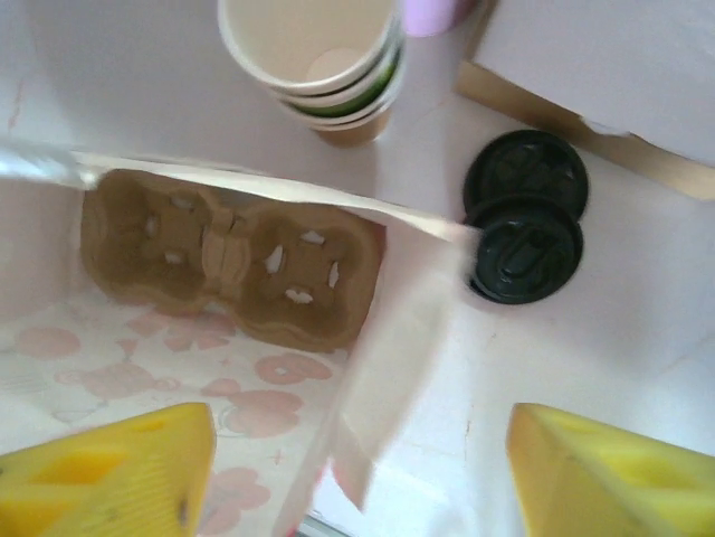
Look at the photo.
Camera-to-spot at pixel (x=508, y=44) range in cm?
31.3
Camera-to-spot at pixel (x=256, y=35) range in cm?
23.2
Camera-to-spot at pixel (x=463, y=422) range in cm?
34.6
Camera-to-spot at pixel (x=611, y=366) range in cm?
33.5
